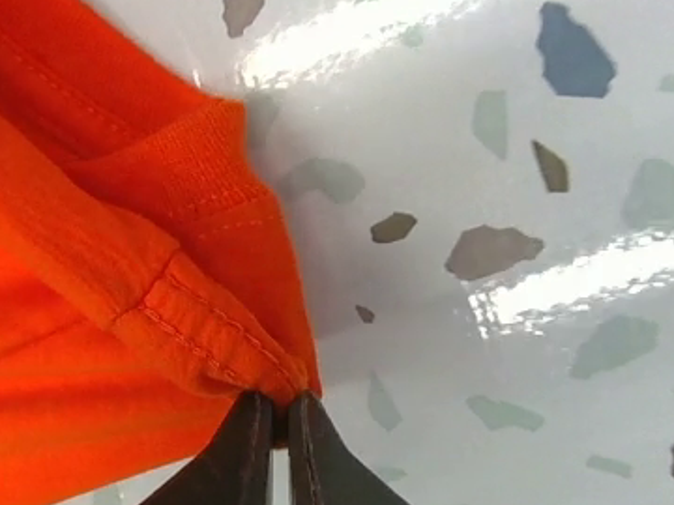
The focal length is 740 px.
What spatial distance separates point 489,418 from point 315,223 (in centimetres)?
6.2

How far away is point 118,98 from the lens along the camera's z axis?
164 millimetres

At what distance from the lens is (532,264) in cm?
16.8

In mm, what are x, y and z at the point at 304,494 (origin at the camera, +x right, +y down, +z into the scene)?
(-4, 30, 90)

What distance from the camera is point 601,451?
176 mm

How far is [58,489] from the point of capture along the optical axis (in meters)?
0.179

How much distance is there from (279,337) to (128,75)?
6.7 centimetres

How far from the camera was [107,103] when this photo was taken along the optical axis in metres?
0.164

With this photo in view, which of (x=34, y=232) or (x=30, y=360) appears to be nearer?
(x=34, y=232)

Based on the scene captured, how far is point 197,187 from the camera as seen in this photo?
0.161m

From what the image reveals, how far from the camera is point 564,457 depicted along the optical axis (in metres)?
0.177

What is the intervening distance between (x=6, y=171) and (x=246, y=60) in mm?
56

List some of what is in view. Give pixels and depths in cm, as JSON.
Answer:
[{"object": "hem", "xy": [236, 346], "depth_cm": 15.3}]

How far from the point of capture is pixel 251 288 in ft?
0.537

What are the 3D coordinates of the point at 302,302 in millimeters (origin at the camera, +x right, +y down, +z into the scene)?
(-8, 12, 170)

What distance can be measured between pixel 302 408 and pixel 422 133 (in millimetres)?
69
